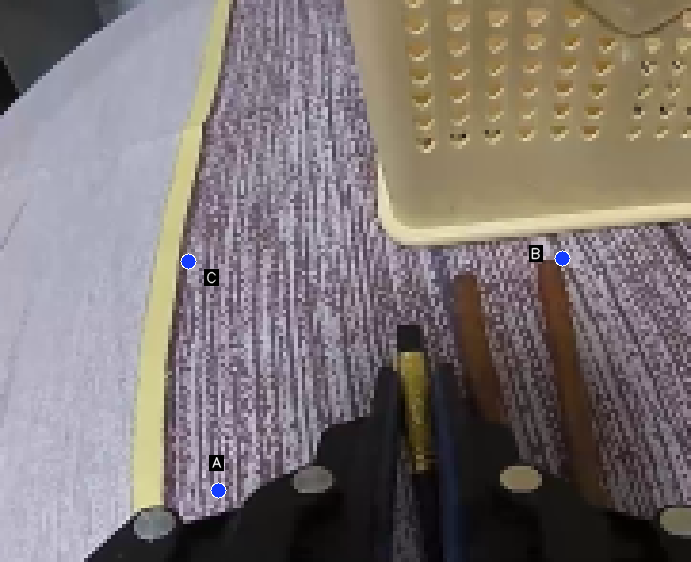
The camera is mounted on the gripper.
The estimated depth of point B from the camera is 14.5 centimeters.
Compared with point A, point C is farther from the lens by 4.9 centimeters.
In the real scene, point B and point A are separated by 11.7 centimeters, point to point.
